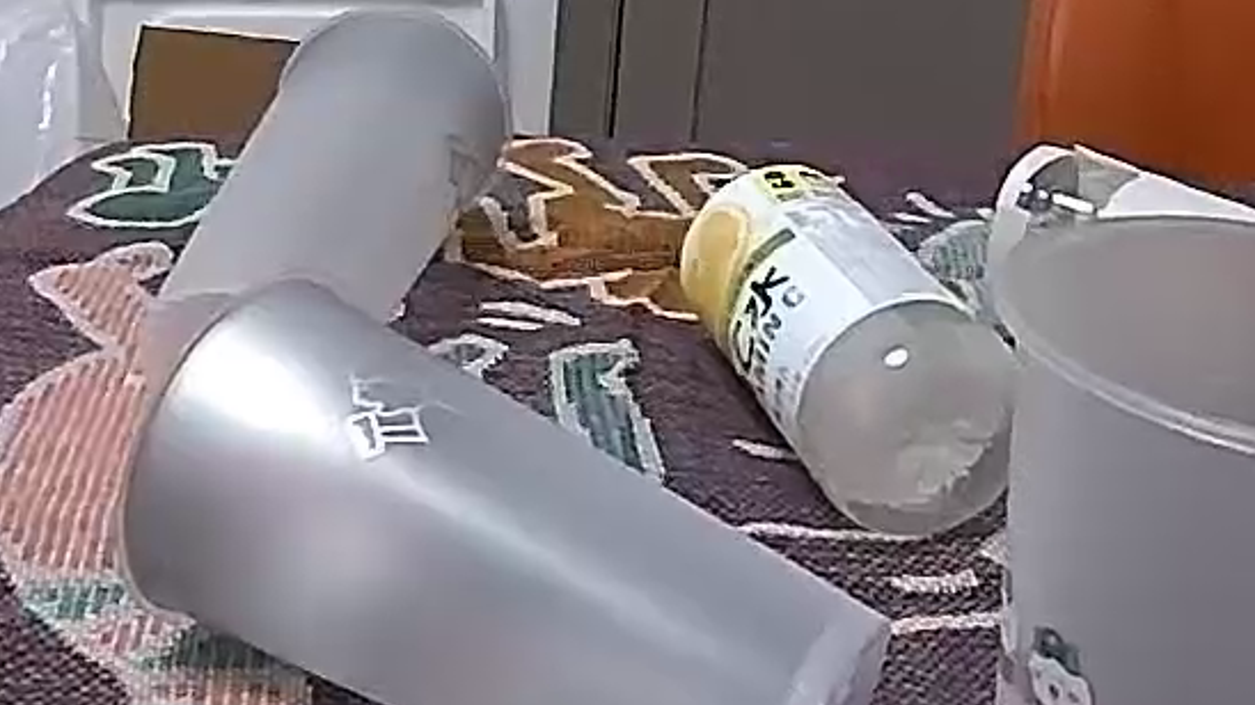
[request] With only the camera's flash lighting them and equally reflective surfaces, which should I tell someone will look dimmer, the frosted plastic cup or the plastic bottle located at [848, 339]?
[reply] the plastic bottle
[request] After mirroring the image horizontally, which of the two has the smaller x coordinate, the frosted plastic cup or the plastic bottle located at [848, 339]?
[reply] the frosted plastic cup
[request] Suppose the frosted plastic cup gets carried past the plastic bottle located at [848, 339] to its far side. Would it go right or left across the image?
[reply] left
[request] If the two objects were slid sideways until they lined up along the camera's line of sight, which would block the other from view, the frosted plastic cup or the plastic bottle located at [848, 339]?
[reply] the frosted plastic cup
